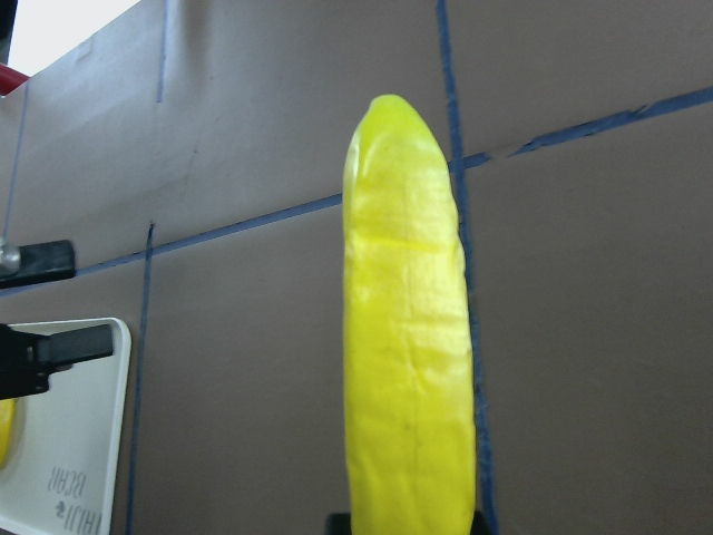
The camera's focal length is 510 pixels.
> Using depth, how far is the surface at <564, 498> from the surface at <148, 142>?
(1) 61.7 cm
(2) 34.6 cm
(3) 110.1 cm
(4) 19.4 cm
1
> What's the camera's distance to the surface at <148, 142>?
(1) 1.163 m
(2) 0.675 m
2
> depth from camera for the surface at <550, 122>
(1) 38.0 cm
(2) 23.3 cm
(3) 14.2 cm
1
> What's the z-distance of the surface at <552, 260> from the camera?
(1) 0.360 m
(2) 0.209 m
1
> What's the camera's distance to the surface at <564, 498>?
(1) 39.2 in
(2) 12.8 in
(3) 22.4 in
2
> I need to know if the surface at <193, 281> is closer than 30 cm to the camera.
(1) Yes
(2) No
2
